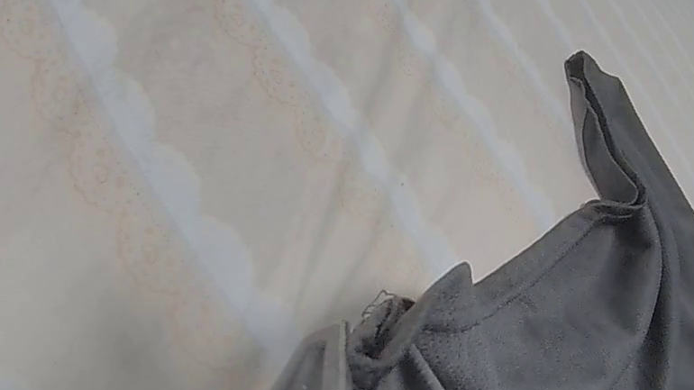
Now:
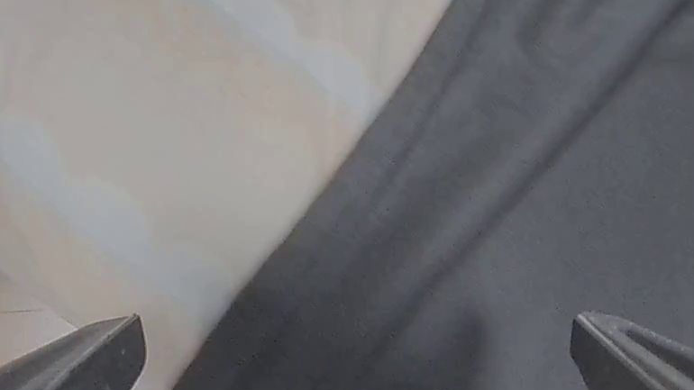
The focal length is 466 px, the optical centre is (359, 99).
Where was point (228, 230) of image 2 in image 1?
out of view
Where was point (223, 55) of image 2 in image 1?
[172, 291]
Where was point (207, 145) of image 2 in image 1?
[129, 378]
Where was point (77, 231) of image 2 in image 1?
out of view
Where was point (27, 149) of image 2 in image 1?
out of view
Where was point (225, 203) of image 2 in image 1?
out of view
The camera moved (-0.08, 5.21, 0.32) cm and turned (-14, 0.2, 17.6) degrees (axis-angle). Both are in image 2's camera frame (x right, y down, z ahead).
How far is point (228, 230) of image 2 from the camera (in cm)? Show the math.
In image 1: out of view, so can't triangulate
Estimated depth ≈ 11.8 cm
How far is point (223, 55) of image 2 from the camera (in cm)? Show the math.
In image 1: (172, 291)
Lens distortion: too large to triangulate
Estimated depth ≈ 13.6 cm
